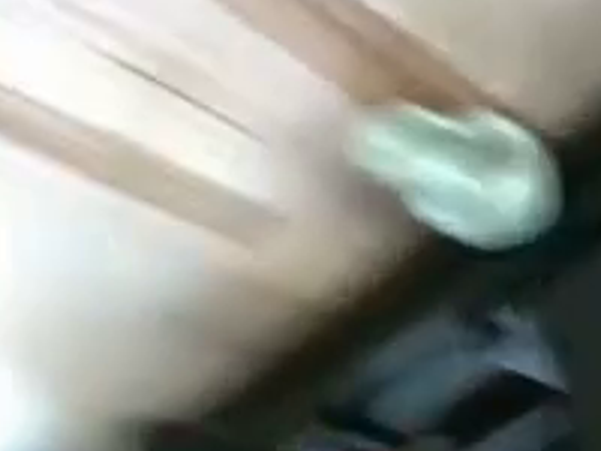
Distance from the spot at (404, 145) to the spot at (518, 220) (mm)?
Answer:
24 mm
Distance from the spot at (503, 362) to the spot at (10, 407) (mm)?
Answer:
107 mm
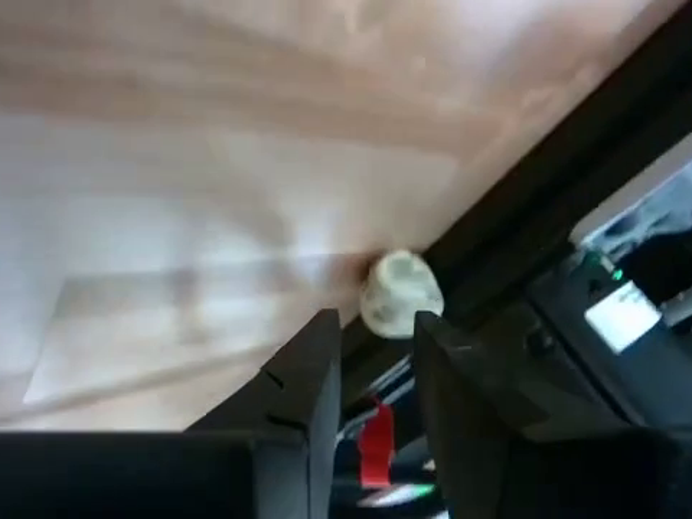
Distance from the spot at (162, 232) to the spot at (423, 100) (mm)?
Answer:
45 mm
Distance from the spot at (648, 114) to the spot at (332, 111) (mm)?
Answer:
77 mm
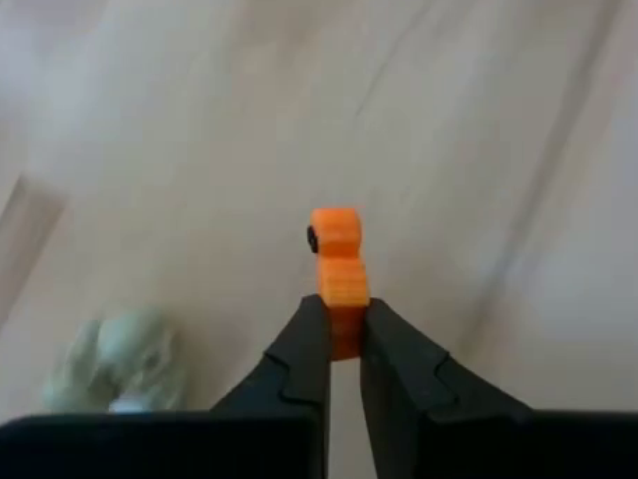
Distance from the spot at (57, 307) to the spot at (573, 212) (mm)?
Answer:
170 mm
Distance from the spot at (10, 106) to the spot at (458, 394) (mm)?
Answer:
184 mm
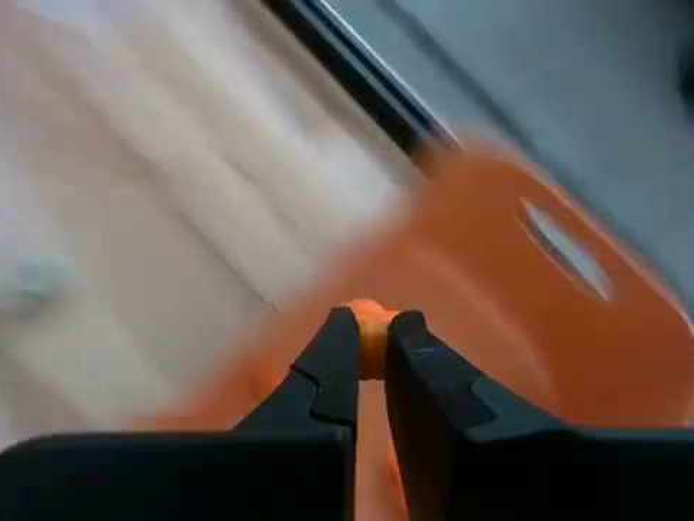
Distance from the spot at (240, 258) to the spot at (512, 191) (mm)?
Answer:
132 mm
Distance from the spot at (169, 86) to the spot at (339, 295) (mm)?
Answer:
153 mm
